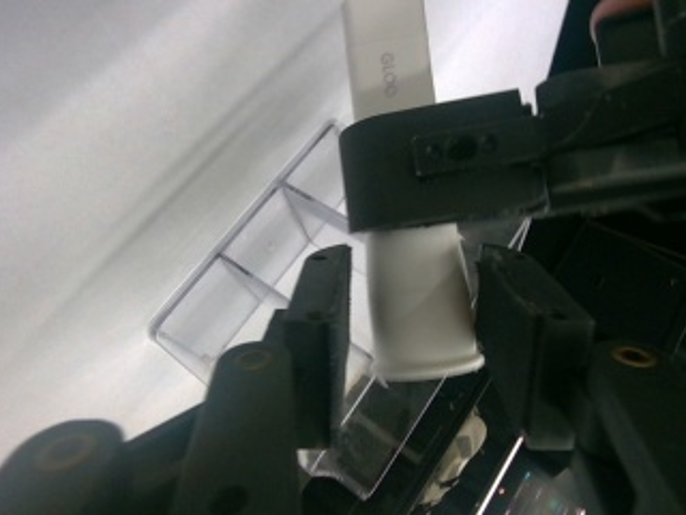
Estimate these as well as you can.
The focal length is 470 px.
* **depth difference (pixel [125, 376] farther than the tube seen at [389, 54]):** 0.10 metres
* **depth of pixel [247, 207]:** 0.20 metres
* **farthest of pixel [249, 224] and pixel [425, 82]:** pixel [249, 224]
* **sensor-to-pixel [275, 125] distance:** 0.19 metres
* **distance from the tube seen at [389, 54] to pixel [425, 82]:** 0.01 metres
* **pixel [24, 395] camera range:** 0.16 metres
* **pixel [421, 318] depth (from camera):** 0.09 metres
